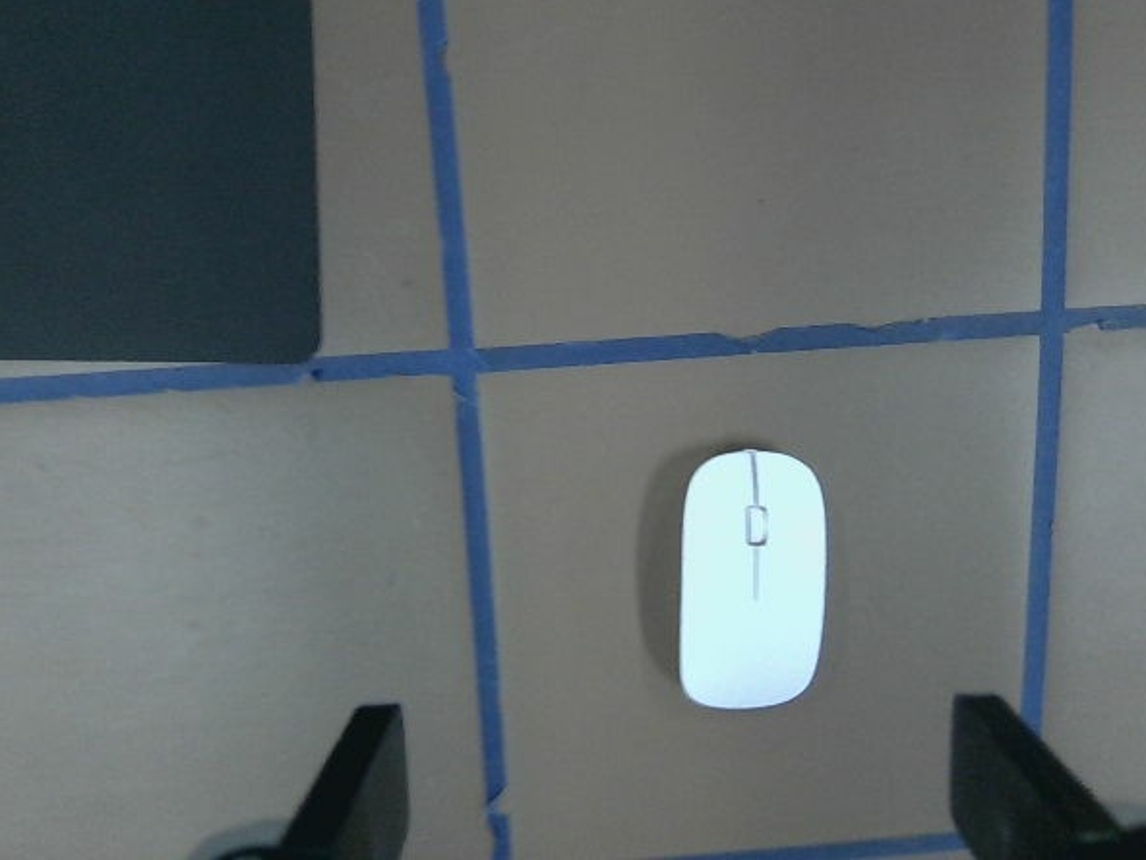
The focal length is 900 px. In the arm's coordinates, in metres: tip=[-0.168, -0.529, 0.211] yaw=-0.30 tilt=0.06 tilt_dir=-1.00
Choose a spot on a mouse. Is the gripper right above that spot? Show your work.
Mouse: at (753, 506)
Going straight down, the gripper lands at: (612, 459)
Gap right in the image ≈ 0.055 m
Gap up in the image ≈ -0.016 m
Image right, in the arm's axes = (cos(yaw), sin(yaw)) = (cos(-0.30), sin(-0.30)) = (0.955, -0.296)
Image up, in the arm's axes = (-sin(yaw), cos(yaw)) = (0.296, 0.955)
Move = gap right · image right + gap up · image up = 0.055 · (0.955, -0.296) + (-0.016) · (0.296, 0.955) = (0.048, -0.032) m
New position = tip + move = (-0.168, -0.529) + (0.048, -0.032) = (-0.120, -0.561) m
Length of the move = √(0.048² + (-0.032)²) = 0.058 m
Lined up (within 0.02 m)? 0.058 ≥ 0.02, so no
